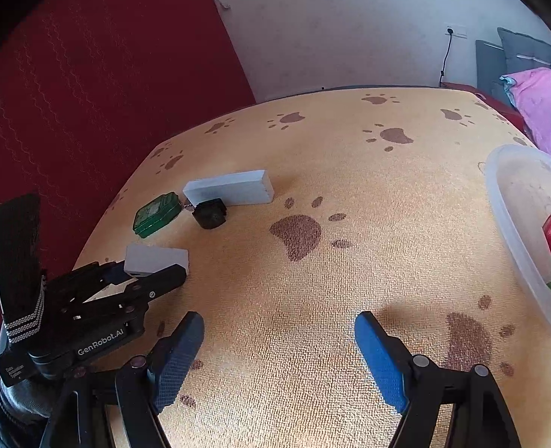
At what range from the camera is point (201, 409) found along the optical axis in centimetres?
10.7

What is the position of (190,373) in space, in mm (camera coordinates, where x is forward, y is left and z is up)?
(127, 60, -100)

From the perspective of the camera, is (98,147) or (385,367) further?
(98,147)

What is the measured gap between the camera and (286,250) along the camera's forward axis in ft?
0.568

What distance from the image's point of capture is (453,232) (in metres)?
0.137

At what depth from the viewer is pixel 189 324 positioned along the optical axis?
0.316 ft

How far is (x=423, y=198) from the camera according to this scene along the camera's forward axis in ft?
0.543

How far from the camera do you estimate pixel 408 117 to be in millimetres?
262

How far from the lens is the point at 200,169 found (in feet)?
1.038

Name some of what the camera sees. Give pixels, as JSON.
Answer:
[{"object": "translucent plastic tub", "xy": [512, 227]}]

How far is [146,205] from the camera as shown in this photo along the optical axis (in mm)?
264

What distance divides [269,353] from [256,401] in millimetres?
32

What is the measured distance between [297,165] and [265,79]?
139.5 centimetres

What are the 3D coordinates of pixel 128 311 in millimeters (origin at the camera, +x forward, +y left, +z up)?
(110, 88, -49)

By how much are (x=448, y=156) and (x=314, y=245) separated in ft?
0.601

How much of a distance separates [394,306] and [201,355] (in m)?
0.131

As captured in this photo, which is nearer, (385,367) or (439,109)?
(385,367)

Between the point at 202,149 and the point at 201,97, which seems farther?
the point at 201,97
